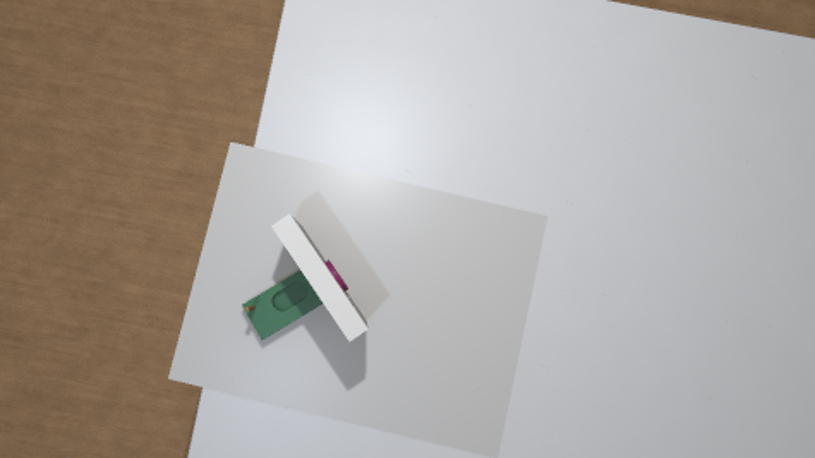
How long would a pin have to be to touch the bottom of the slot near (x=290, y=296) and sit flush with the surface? 15 mm
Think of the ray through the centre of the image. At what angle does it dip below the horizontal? 82°
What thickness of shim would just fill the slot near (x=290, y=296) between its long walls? 33 mm
